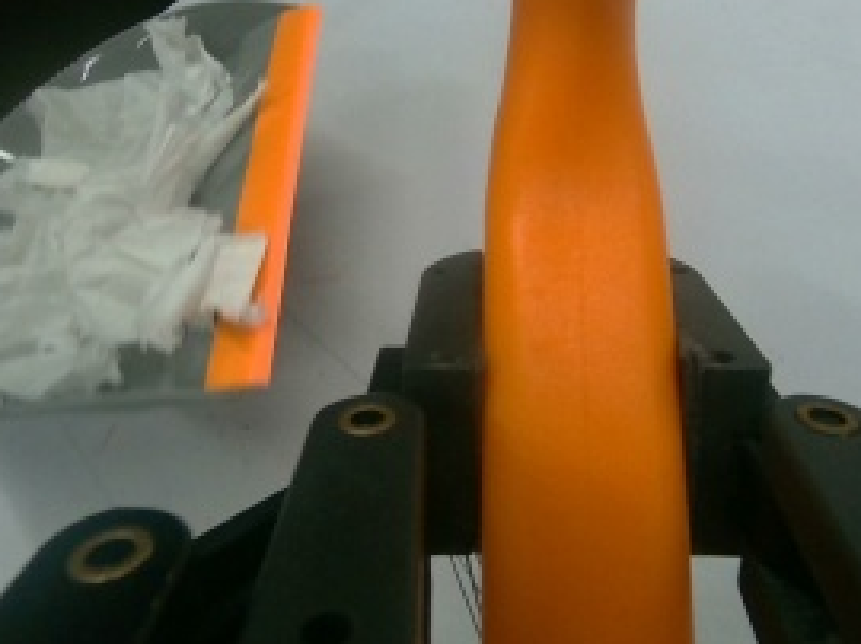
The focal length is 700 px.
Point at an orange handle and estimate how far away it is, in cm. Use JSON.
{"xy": [585, 549], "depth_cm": 7.2}
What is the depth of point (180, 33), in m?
0.277
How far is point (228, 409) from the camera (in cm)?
25.8
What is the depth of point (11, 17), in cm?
43.7
